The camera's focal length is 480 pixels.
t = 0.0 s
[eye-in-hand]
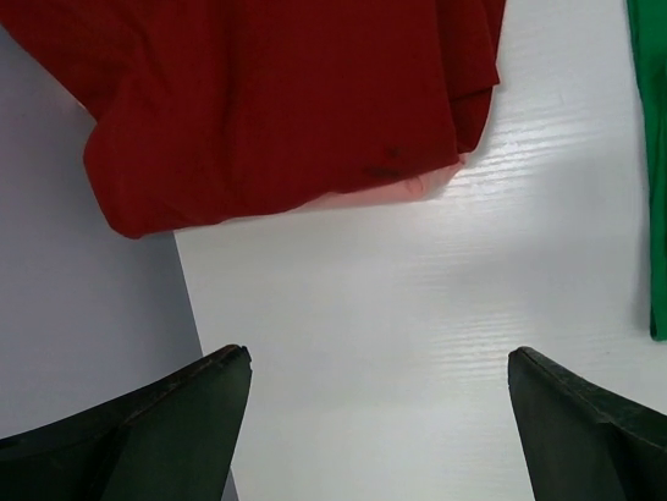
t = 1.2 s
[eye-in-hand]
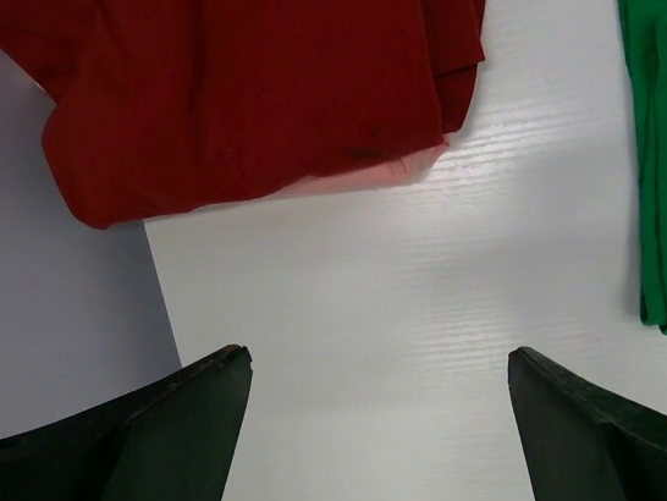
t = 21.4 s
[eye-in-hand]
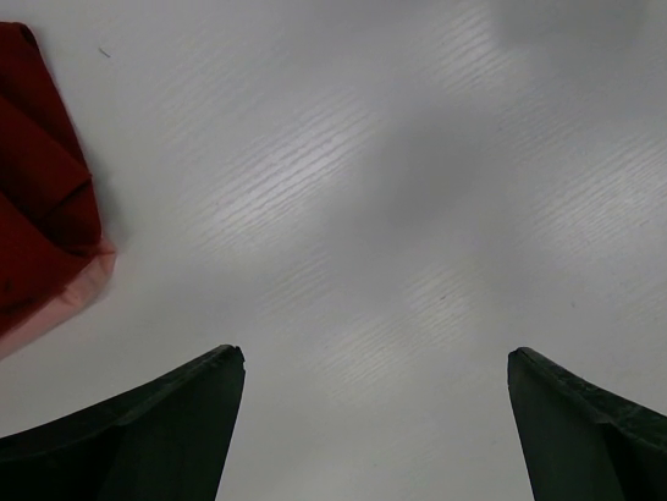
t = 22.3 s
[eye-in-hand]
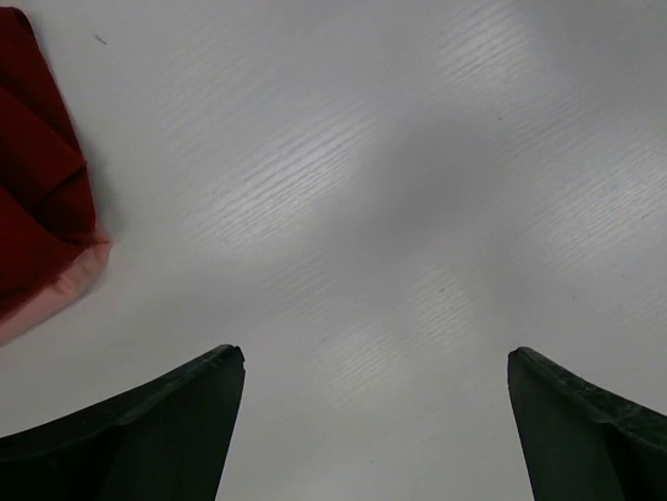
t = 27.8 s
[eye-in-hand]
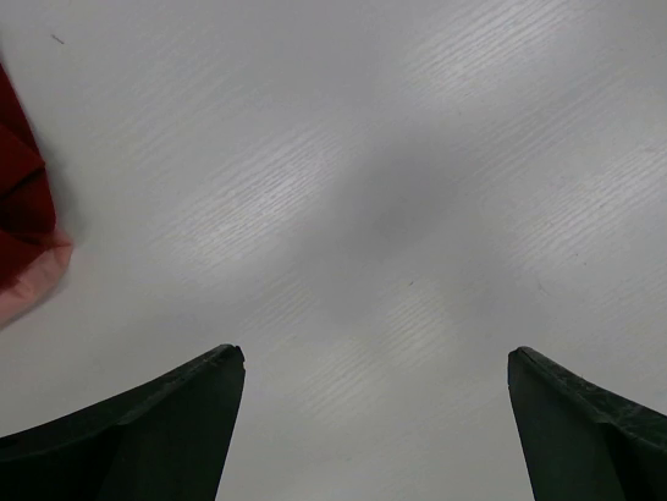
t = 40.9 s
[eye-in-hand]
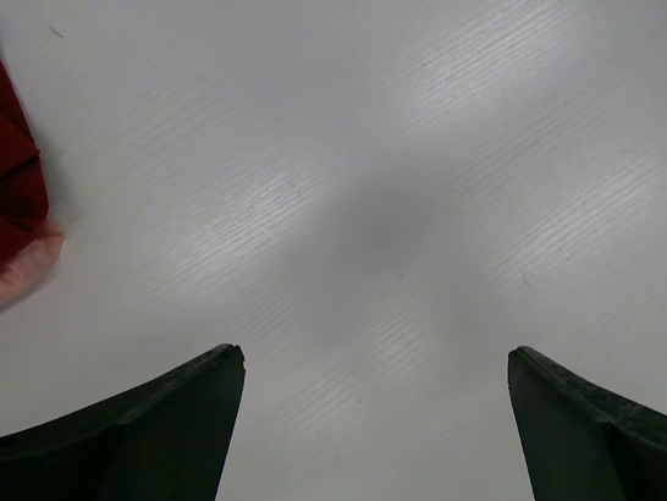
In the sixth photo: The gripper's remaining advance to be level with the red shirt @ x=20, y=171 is 4.9in.
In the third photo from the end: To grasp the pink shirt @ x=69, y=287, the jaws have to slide left.
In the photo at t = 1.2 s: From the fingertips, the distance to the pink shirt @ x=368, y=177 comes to 5.1in.
